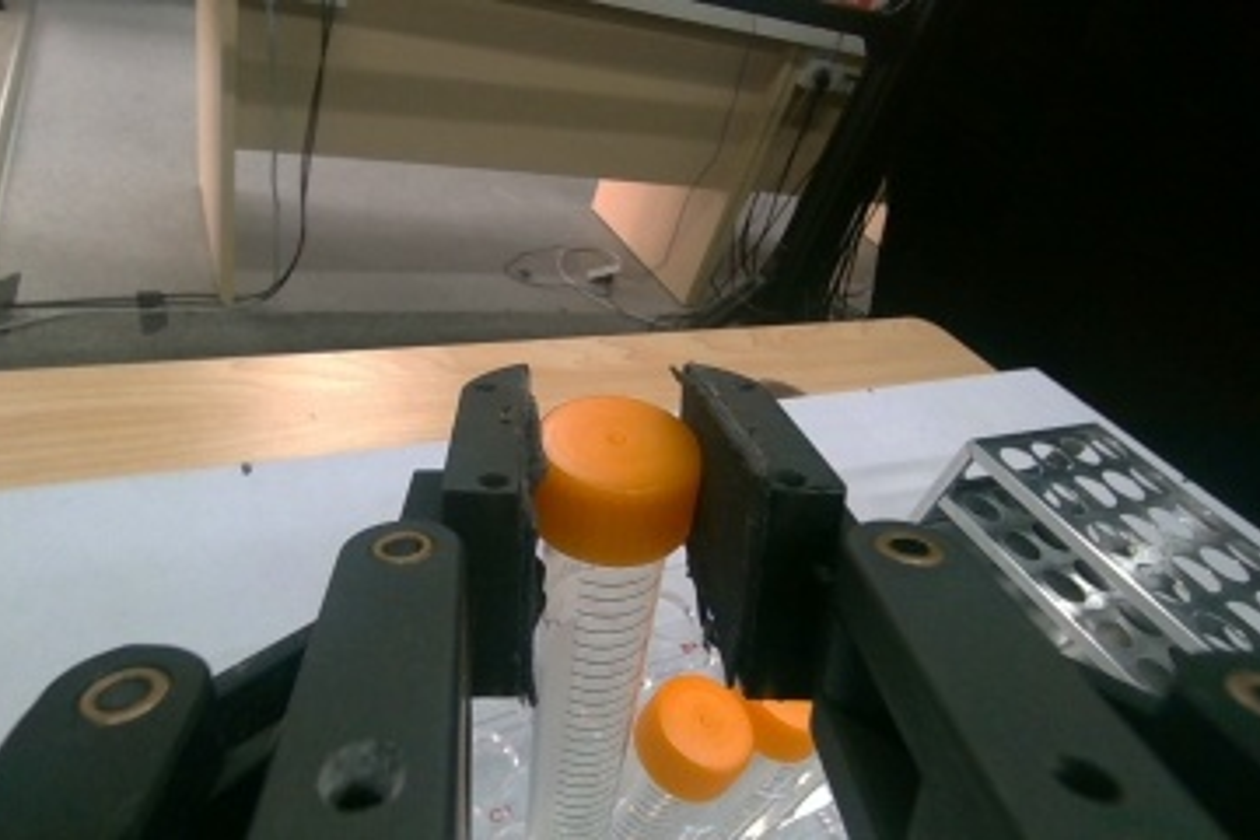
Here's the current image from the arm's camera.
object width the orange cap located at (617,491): 0.02 m
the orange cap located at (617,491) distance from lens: 0.09 m
